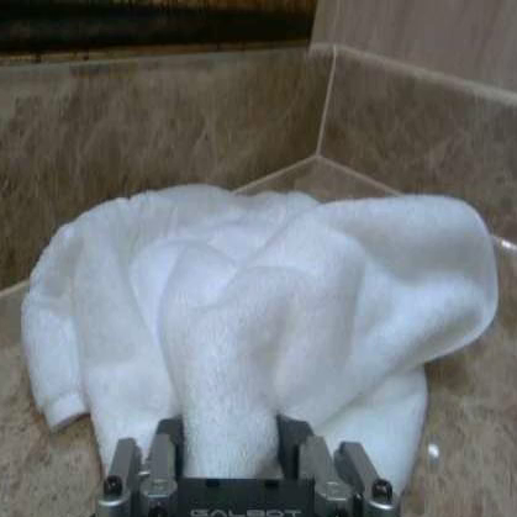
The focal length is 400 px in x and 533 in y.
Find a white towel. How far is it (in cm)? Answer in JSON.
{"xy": [211, 305], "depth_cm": 21.4}
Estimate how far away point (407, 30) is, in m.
0.513
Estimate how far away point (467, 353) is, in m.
0.333
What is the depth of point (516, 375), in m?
0.321
